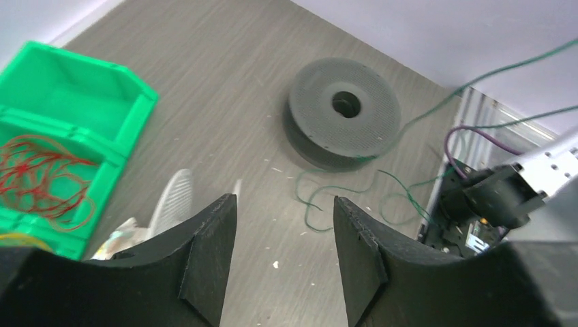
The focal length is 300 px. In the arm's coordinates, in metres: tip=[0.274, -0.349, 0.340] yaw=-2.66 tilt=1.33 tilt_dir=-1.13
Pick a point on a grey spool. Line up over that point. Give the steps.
Grey spool: at (360, 127)
Spot straight below the gripper: (249, 271)
Offset right in the image ≈ 0.166 m
Offset up in the image ≈ 0.220 m
Image right, in the arm's axes = (cos(yaw), sin(yaw)) = (cos(-2.66), sin(-2.66)) = (-0.886, -0.463)
Image up, in the arm's axes = (-sin(yaw), cos(yaw)) = (0.463, -0.886)
Move = offset right × image right + offset up × image up = 0.166 × (-0.886, -0.463) + 0.220 × (0.463, -0.886) = (-0.045, -0.272) m
New position = tip + move = (0.274, -0.349) + (-0.045, -0.272) = (0.229, -0.621) m
Distance to move = √((-0.045)² + (-0.272)²) = 0.276 m
Already lined up (within 0.02 m)? 0.276 ≥ 0.02, so no
